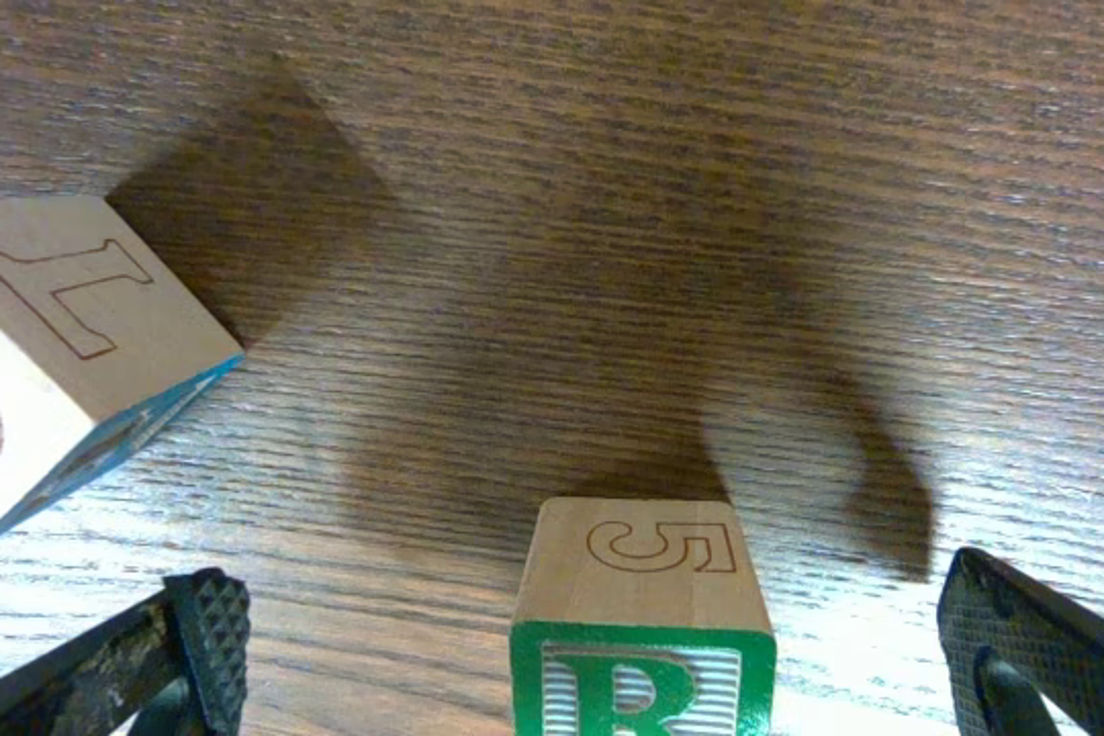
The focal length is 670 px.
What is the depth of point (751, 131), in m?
0.088
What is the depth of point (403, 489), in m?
0.108
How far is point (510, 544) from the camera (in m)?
0.109
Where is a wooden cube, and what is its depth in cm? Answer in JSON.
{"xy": [642, 645], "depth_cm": 7.5}
